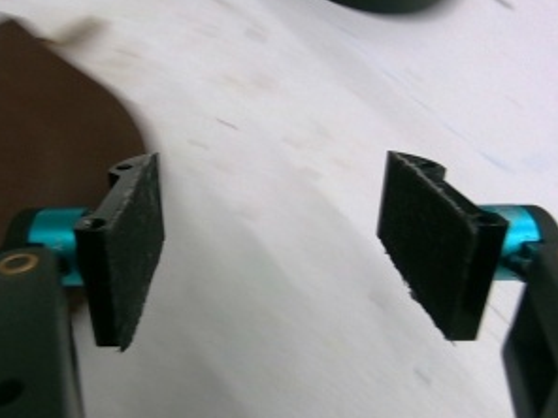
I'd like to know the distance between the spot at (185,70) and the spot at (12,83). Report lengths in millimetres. It comes to 63 mm.
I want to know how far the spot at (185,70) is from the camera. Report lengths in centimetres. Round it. Its depth is about 16 cm.
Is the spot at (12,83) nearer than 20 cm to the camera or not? Yes
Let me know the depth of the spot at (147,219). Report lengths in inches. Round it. Its depth is about 4 in.
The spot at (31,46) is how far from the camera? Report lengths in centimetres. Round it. The spot at (31,46) sits about 14 cm away.
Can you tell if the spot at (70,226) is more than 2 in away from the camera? Yes
